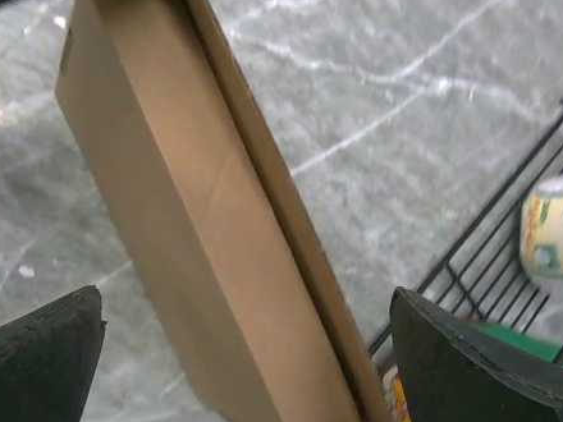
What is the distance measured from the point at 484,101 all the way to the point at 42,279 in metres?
0.36

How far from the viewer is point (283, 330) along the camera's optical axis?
187 millimetres

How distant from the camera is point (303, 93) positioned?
0.35 meters

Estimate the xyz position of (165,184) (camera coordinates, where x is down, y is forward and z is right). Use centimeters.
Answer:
(-1.0, 18.5, -4.3)

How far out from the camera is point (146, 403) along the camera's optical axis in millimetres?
289

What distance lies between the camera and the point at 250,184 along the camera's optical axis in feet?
0.61

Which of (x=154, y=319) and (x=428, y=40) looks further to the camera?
(x=428, y=40)

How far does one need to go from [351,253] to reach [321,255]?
18.5 centimetres

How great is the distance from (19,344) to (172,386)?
216 millimetres

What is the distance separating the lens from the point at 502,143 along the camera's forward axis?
43.5 cm

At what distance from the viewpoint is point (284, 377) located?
186 mm

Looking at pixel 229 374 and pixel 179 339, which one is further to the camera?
pixel 179 339

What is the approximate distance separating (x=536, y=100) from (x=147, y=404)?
409 mm

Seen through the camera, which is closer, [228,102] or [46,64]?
[228,102]

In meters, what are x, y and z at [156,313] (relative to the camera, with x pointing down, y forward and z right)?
(0.062, 0.296, -0.075)

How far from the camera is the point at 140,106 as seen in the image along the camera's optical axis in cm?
17.4

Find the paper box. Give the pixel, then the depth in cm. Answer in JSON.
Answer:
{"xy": [215, 228], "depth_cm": 18.1}

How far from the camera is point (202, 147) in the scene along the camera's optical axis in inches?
7.11
